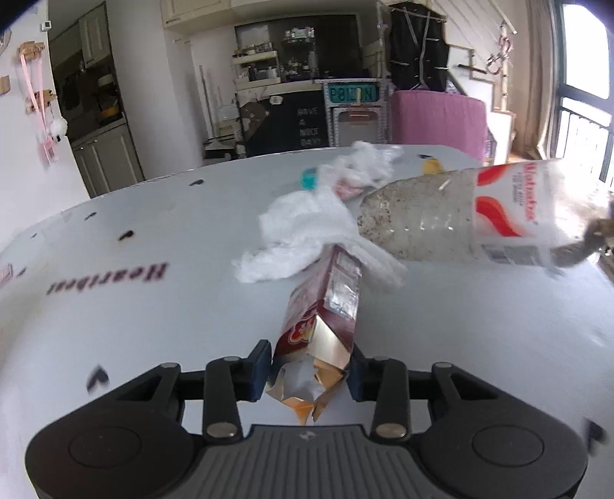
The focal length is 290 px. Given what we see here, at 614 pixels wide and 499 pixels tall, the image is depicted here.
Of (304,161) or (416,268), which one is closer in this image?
(416,268)

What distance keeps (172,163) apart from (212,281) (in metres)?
2.037

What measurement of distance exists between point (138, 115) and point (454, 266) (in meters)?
2.230

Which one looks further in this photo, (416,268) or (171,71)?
(171,71)

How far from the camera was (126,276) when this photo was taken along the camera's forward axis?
11.02 inches

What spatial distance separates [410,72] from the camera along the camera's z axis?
4.718 feet

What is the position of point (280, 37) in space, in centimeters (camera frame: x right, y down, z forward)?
(-19.9, -186.5, 160.4)

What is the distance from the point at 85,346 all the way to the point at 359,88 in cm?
201.9

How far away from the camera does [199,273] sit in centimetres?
26.7

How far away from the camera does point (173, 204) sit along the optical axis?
416 mm

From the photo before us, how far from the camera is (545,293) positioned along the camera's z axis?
19.4 cm

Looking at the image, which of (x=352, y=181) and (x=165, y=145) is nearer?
(x=352, y=181)

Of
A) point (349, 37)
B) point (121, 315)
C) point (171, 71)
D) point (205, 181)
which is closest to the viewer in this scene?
point (121, 315)

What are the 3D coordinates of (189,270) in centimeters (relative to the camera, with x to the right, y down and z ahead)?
(-11.8, -1.0, 27.3)

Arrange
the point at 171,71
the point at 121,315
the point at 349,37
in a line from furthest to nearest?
the point at 349,37
the point at 171,71
the point at 121,315

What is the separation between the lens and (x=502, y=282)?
212mm

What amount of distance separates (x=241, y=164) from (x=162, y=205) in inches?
7.09

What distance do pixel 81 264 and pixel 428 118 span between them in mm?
1963

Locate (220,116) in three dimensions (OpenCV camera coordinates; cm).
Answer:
(-73.0, -138.2, 206.4)

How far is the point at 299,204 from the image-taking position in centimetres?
25.8

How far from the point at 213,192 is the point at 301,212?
23.3cm

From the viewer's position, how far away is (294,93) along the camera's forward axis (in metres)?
1.676

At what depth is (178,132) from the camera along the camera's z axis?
1.700 meters
